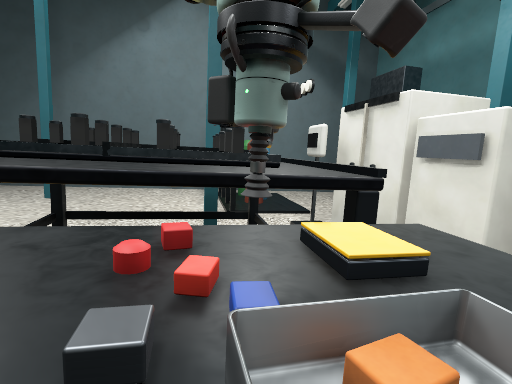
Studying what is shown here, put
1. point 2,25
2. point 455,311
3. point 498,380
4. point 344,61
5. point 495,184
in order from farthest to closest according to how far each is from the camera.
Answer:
1. point 344,61
2. point 2,25
3. point 495,184
4. point 455,311
5. point 498,380

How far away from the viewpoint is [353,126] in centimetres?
344.3

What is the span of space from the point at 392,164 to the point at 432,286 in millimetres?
2681

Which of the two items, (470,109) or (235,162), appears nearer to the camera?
(235,162)

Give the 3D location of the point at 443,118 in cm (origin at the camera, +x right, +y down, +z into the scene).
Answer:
(149.0, -58.4, 227.3)

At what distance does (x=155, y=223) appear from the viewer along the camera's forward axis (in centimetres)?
365.8

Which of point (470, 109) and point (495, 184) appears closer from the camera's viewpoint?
point (495, 184)

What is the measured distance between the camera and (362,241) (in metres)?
0.41

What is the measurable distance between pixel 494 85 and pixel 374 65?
4.60 metres

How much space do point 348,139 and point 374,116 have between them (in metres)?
0.53

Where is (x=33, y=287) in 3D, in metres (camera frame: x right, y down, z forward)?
(-0.233, 0.100, 0.300)

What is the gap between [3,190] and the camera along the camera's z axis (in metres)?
5.40

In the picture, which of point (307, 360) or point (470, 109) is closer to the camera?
point (307, 360)

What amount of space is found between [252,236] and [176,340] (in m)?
0.30

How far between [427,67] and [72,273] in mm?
7111

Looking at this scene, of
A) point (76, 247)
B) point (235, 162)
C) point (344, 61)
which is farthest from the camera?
point (344, 61)

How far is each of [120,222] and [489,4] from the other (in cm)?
653.6

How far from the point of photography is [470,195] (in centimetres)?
204.2

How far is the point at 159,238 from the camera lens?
48.0cm

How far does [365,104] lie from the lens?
3.13 metres

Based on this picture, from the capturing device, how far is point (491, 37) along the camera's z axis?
4575 mm

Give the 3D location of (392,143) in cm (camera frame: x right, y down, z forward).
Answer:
(132.2, -47.0, 277.0)

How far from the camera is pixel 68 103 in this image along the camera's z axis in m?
6.00
